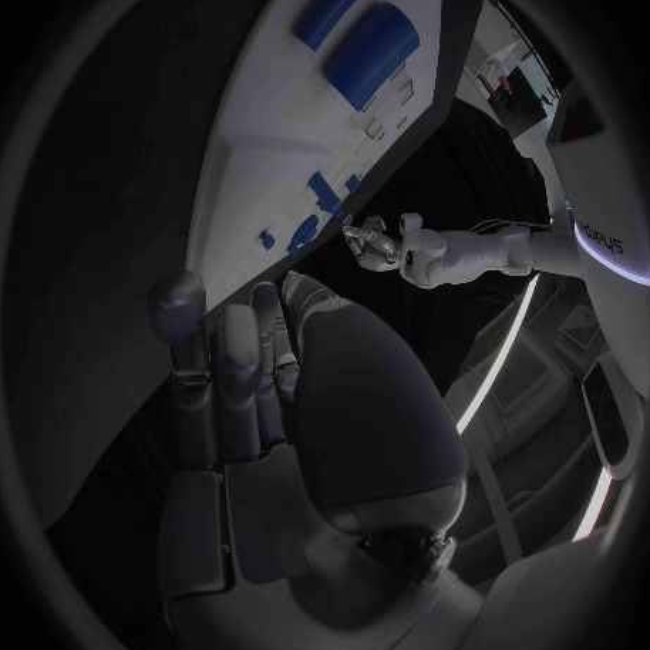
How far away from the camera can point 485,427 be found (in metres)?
1.545

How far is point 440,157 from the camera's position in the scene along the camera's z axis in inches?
32.16

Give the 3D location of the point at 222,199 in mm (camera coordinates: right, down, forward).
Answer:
(-74, -73, 116)

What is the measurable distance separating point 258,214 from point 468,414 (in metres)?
1.927

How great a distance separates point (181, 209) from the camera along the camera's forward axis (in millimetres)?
111

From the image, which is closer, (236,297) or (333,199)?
(333,199)

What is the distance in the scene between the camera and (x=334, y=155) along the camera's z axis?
201 millimetres

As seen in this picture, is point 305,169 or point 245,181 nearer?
point 245,181

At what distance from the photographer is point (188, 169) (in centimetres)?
9.3

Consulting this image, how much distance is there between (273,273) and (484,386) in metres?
1.890

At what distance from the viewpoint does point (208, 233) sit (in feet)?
0.435

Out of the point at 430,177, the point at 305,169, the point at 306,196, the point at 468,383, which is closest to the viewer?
the point at 305,169

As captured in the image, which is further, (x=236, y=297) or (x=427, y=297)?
(x=427, y=297)

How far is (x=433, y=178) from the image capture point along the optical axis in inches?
33.25

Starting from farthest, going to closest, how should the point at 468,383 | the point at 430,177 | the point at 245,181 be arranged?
the point at 468,383 > the point at 430,177 > the point at 245,181

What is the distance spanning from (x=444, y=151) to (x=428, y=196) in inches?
11.20

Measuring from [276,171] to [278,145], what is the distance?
0.077 feet

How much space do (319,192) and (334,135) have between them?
0.054 metres

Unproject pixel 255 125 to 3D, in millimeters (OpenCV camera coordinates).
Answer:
(-43, -100, 90)

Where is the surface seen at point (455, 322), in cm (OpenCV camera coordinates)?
(82.7, -1.6, 105.2)

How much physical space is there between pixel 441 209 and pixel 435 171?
180 mm

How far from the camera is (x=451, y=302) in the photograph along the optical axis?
1013mm

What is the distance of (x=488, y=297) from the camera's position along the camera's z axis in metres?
1.036
